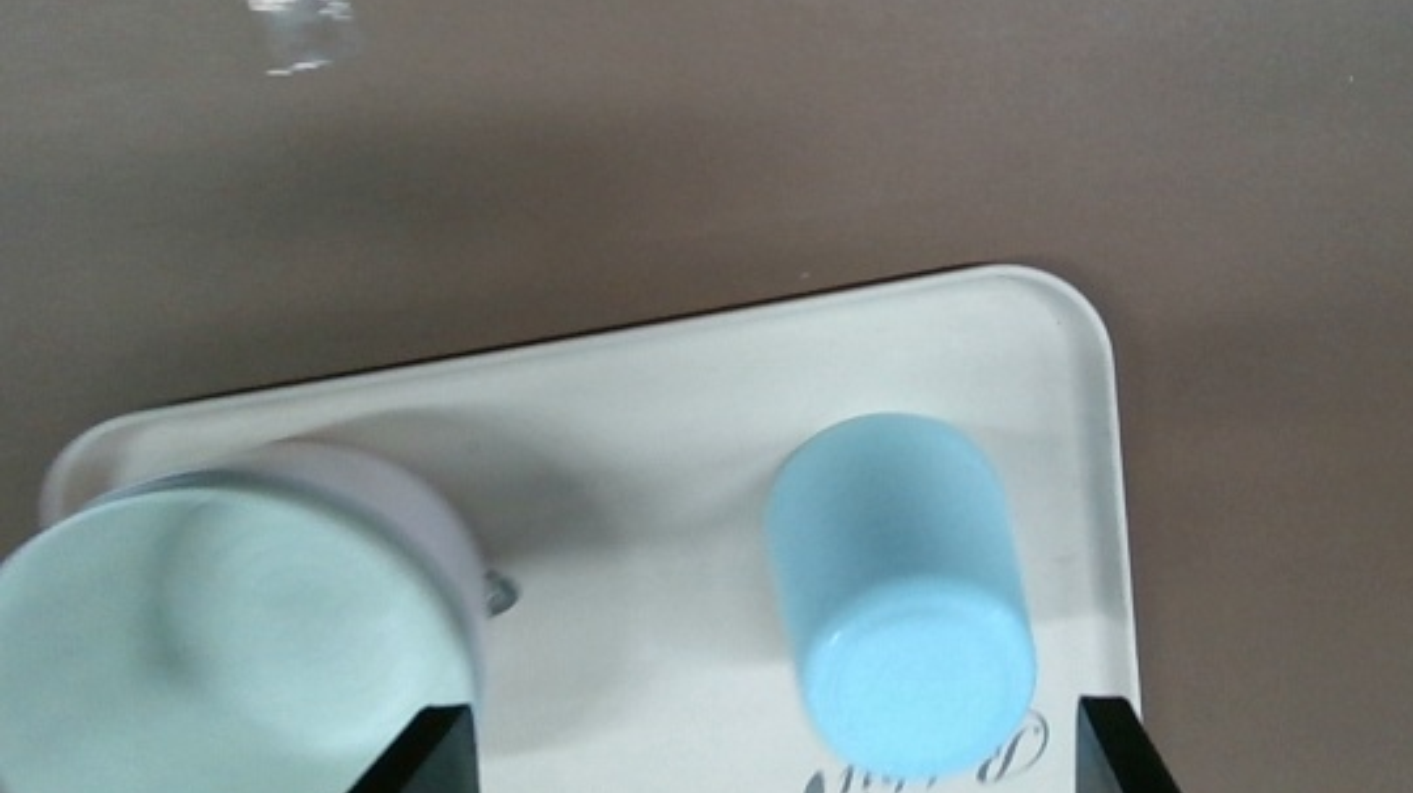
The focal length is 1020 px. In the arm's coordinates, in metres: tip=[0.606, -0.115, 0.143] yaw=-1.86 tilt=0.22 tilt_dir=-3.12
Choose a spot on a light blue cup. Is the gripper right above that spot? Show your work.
Light blue cup: pixel (893, 553)
Where the gripper would land: (775, 400)
Gap right in the image ≈ 0.027 m
Gap up in the image ≈ -0.012 m
Image right, in the arm's axes = (cos(yaw), sin(yaw)) = (cos(-1.86), sin(-1.86)) = (-0.285, -0.958)
Image up, in the arm's axes = (-sin(yaw), cos(yaw)) = (0.958, -0.285)
Move = gap right · image right + gap up · image up = 0.027 · (-0.285, -0.958) + (-0.012) · (0.958, -0.285) = (-0.019, -0.022) m
Target = tip + move = (0.606, -0.115) + (-0.019, -0.022) = (0.587, -0.137) m
Length of the move = √((-0.019)² + (-0.022)²) = 0.029 m
Lined up (within 0.02 m)? 0.029 ≥ 0.02, so no
